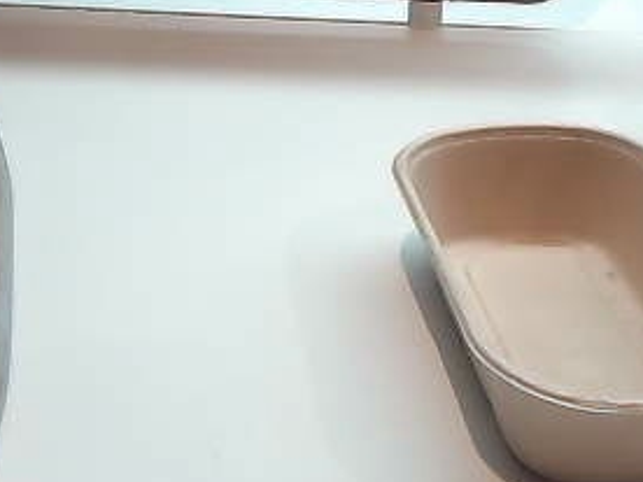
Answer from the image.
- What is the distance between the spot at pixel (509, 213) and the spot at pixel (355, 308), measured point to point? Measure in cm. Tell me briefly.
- Estimated: 9 cm.
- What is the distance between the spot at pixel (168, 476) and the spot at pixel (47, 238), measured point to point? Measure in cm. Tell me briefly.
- Estimated: 16 cm.
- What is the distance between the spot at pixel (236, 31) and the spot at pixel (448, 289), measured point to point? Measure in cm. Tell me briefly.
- Estimated: 38 cm.
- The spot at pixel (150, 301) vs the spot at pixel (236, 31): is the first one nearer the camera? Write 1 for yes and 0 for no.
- 1
